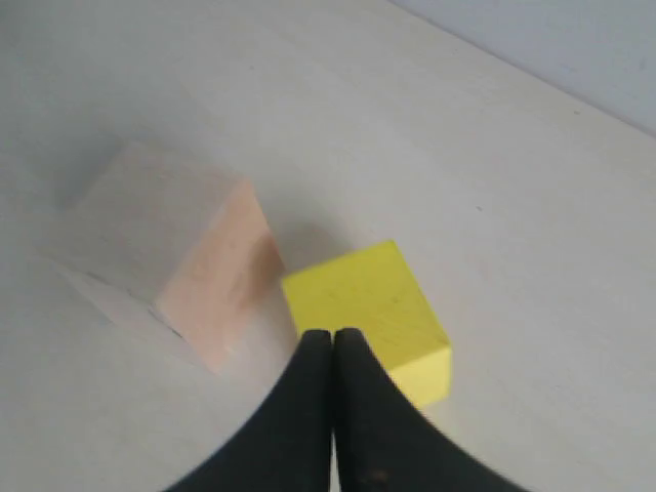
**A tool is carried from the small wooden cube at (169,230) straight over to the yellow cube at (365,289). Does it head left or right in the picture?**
Right.

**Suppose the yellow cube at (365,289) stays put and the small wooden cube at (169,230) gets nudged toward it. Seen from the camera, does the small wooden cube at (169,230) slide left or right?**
Right.

